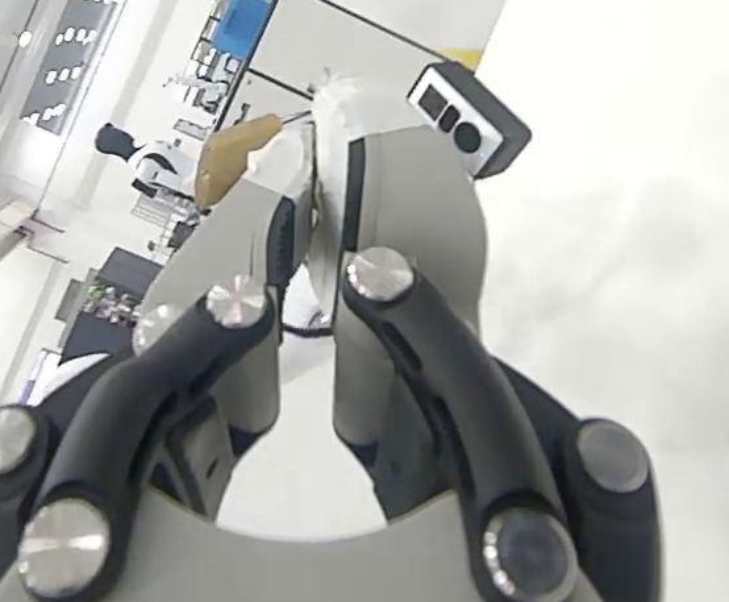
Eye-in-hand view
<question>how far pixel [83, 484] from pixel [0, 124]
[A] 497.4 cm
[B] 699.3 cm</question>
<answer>B</answer>
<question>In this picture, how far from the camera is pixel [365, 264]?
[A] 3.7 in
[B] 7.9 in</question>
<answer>A</answer>
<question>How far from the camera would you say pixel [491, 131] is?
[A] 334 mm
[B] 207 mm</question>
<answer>A</answer>
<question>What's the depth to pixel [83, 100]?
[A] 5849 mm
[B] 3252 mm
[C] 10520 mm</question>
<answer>A</answer>
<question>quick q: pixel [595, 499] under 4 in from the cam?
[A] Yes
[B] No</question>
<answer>A</answer>
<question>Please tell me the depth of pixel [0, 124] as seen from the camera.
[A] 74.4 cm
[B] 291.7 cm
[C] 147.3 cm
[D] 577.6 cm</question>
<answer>D</answer>
